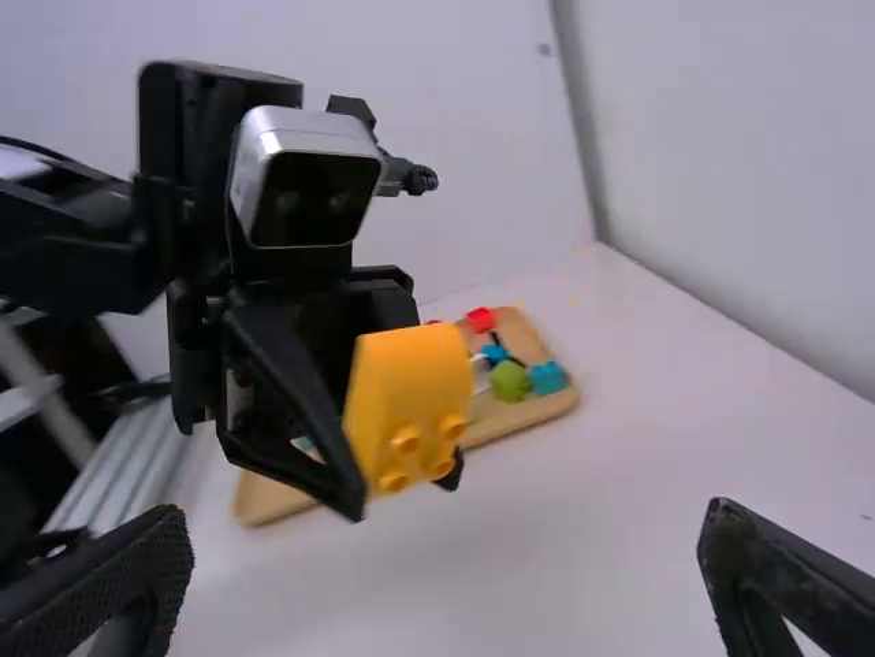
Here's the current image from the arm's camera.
The yellow block at pixel (412,379) sits 14.2 cm from the camera.
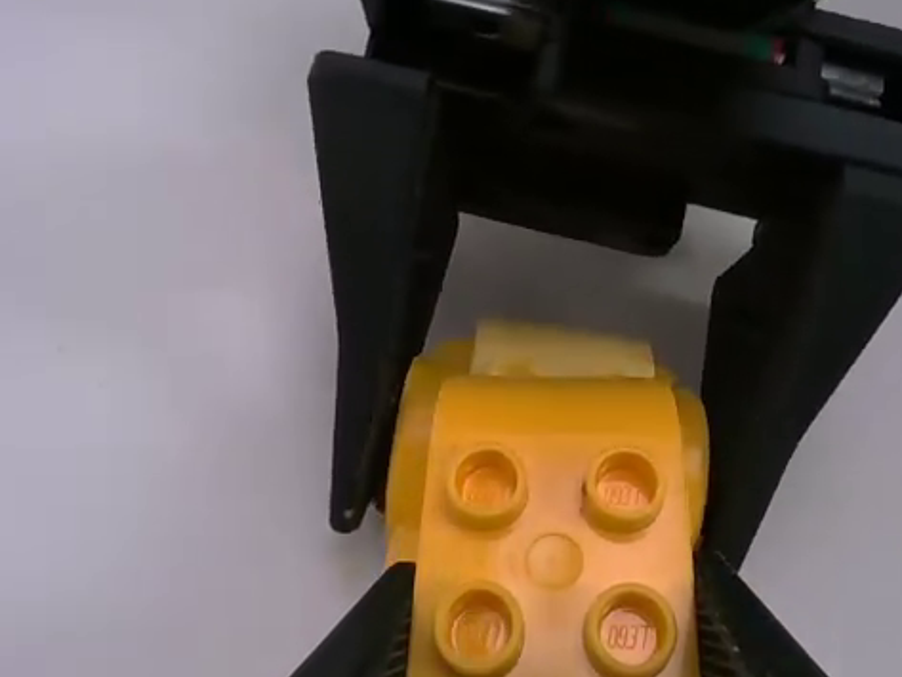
The yellow block at pixel (544,504) sits 8.8 cm from the camera.
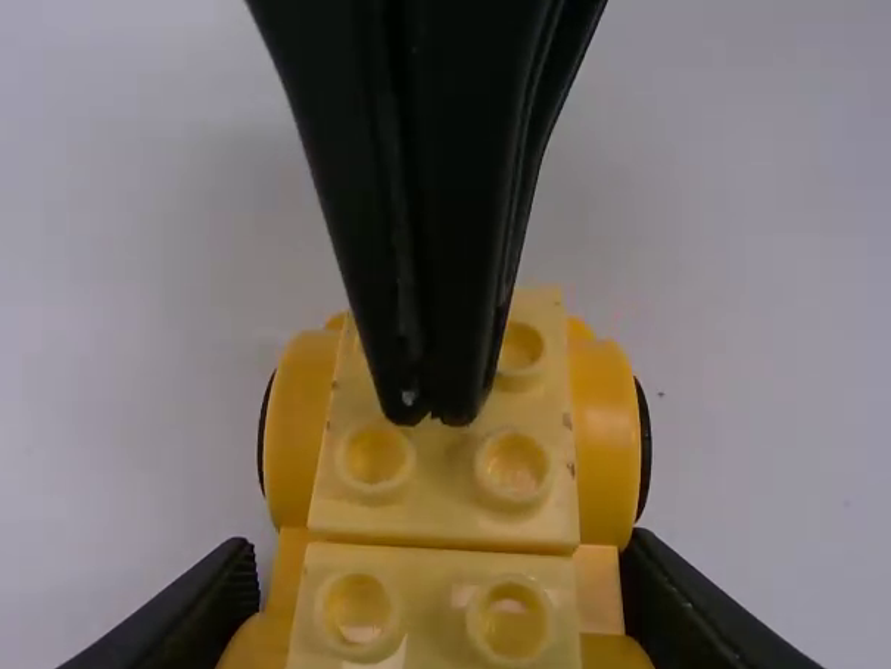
The pale yellow block at pixel (405,627) sits 6.2 cm from the camera.
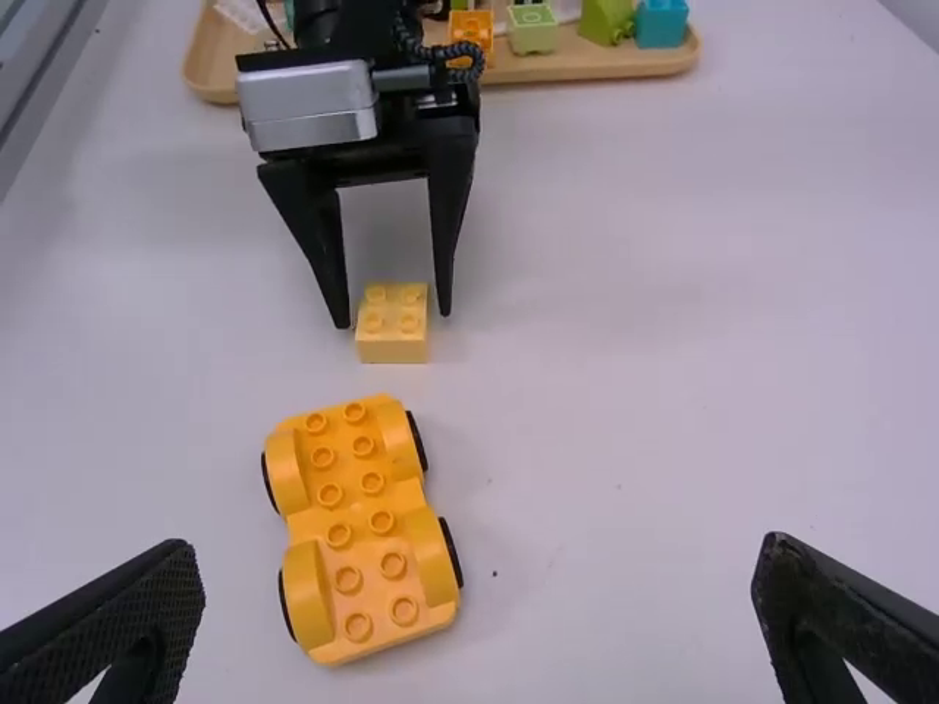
The block at pixel (392,311) sits 26.7 cm from the camera.
